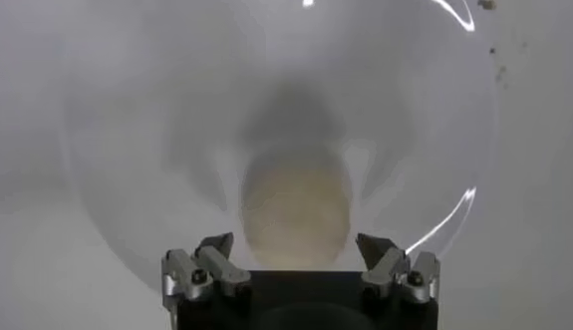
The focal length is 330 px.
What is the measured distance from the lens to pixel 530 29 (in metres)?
0.284

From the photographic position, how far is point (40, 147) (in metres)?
0.241

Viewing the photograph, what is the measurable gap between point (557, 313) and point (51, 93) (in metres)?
0.475

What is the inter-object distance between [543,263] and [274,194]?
258 millimetres

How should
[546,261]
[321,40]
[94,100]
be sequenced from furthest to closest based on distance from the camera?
[546,261], [321,40], [94,100]

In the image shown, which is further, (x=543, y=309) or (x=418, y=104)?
(x=543, y=309)

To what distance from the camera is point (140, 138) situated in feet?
0.790

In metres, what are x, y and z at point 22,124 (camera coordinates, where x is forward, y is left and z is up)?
(0.239, 0.196, 0.030)

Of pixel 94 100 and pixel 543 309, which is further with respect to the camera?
pixel 543 309

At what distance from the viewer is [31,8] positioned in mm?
237

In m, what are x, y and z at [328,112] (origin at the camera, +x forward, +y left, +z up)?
(0.265, -0.033, 0.042)

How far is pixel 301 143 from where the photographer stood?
0.263 metres

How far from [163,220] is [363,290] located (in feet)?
0.535

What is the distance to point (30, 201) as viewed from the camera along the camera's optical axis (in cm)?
24.2

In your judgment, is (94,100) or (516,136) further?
(516,136)

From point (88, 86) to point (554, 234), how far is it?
408 millimetres

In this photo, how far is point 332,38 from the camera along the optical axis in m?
0.261

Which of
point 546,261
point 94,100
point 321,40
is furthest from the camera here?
point 546,261

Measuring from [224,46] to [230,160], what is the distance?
0.282 ft

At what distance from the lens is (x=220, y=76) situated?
249 millimetres

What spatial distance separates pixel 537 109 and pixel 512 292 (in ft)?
0.546

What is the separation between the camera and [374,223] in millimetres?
272

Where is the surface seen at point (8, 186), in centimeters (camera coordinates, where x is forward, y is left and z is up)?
(24.0, 20.7, -1.6)
